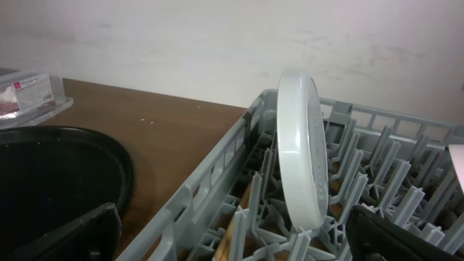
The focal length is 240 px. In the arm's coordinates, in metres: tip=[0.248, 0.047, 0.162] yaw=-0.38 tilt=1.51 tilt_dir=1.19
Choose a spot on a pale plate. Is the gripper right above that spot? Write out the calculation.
Pale plate: pixel (300, 124)
Going straight down, the gripper lands: below the picture
Gap right in the picture: about 0.057 m
Gap up in the picture: about 0.106 m
Picture right, in the arm's axes = (cos(yaw), sin(yaw)) = (cos(-0.38), sin(-0.38)) = (0.929, -0.371)
Picture up, in the arm's axes = (-sin(yaw), cos(yaw)) = (0.371, 0.929)
Move = gap right * picture right + gap up * picture up = 0.057 * (0.929, -0.371) + 0.106 * (0.371, 0.929) = (0.092, 0.077) m
Goal = tip + move = (0.248, 0.047) + (0.092, 0.077) = (0.340, 0.124) m
Length of the move = sqrt(0.092^2 + 0.077^2) = 0.120 m
Lined up (within 0.02 m)? 0.120 >= 0.02, so no
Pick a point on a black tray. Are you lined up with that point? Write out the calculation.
Black tray: pixel (67, 171)
Going straight down, the gripper lands: below the picture
Gap right in the picture: about -0.246 m
Gap up in the picture: about 0.223 m
Picture right, in the arm's axes = (cos(yaw), sin(yaw)) = (cos(-0.38), sin(-0.38)) = (0.929, -0.371)
Picture up, in the arm's axes = (-sin(yaw), cos(yaw)) = (0.371, 0.929)
Move = gap right * picture right + gap up * picture up = -0.246 * (0.929, -0.371) + 0.223 * (0.371, 0.929) = (-0.146, 0.298) m
Goal = tip + move = (0.248, 0.047) + (-0.146, 0.298) = (0.102, 0.345) m
Length of the move = sqrt((-0.146)^2 + 0.298^2) = 0.332 m
Lined up (within 0.02 m)? 0.332 >= 0.02, so no
